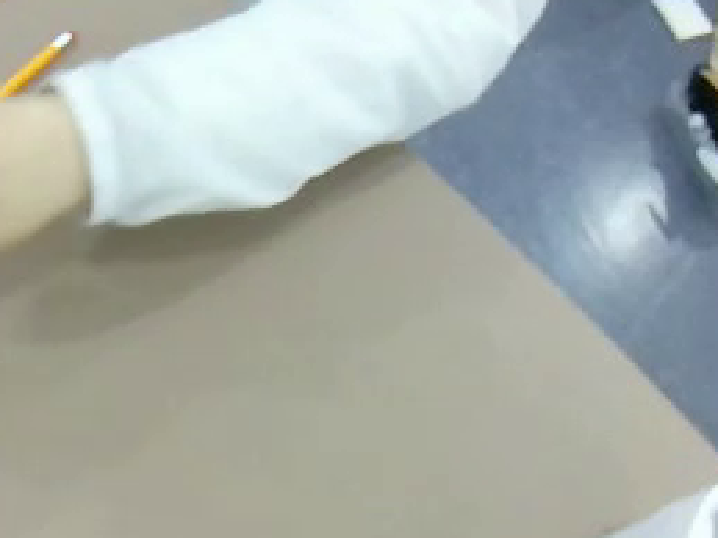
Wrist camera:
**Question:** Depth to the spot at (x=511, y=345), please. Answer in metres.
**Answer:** Its depth is about 0.584 metres.

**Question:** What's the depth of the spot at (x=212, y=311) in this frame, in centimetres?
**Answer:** It's 53.7 centimetres away.

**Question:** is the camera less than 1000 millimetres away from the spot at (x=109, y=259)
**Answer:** Yes

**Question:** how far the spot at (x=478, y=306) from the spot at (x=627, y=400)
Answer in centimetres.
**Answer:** The distance is about 10.8 centimetres.

